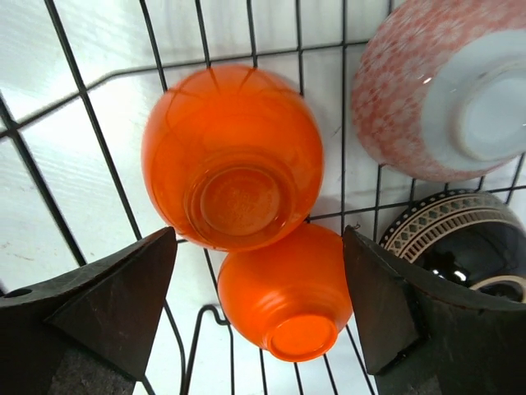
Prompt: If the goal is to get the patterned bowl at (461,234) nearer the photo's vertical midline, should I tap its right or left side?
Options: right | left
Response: right

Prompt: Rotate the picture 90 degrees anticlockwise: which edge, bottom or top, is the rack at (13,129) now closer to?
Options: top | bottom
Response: bottom

